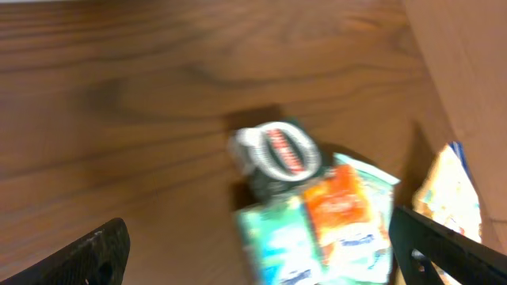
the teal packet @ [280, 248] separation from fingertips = 11.8 cm
